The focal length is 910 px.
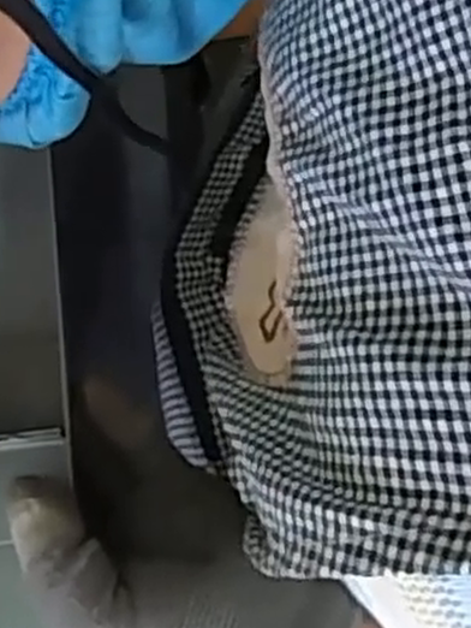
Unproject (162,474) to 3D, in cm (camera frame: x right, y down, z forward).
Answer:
(-3.0, 6.2, 37.9)

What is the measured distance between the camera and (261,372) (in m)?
0.318

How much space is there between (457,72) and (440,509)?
102 millimetres

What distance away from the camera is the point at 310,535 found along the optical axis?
0.825 ft

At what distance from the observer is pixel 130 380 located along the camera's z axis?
0.522m

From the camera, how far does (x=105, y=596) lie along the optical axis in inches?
12.37

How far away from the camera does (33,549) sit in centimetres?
31.9

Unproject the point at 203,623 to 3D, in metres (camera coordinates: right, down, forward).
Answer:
(-0.011, 0.096, 0.315)

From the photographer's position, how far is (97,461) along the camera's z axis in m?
0.380

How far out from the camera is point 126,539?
13.88 inches

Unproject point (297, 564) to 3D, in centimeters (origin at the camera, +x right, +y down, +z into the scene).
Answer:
(1.5, 6.3, 25.5)

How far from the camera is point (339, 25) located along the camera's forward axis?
0.249 m

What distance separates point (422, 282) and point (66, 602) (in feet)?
0.533

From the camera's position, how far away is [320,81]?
0.831ft
